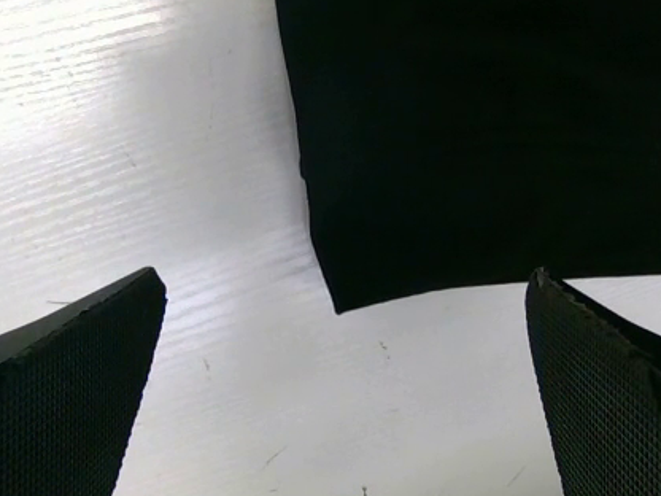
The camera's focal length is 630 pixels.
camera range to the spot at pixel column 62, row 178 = 25.2 centimeters
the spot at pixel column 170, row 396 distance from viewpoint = 29.7 centimeters
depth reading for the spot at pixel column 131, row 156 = 25.4 centimeters
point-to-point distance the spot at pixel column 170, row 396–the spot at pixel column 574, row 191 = 21.4 centimeters
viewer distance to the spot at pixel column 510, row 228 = 29.5 centimeters
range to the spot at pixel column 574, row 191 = 29.5 centimeters
